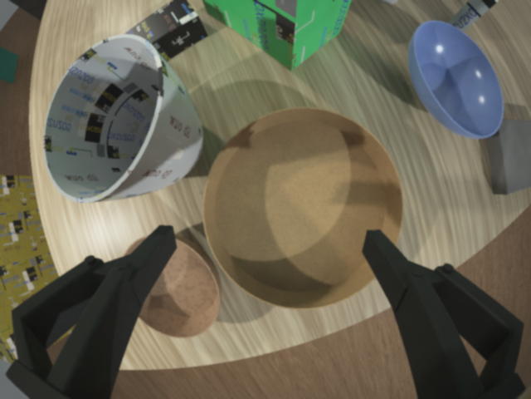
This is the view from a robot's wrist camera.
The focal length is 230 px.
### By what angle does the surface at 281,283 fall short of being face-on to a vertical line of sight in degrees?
0

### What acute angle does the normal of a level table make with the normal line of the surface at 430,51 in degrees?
40

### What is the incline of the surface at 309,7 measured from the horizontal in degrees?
90

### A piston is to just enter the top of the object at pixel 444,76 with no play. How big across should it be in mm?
97

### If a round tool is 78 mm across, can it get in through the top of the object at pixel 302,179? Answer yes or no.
Yes

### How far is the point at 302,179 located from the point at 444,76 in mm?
167

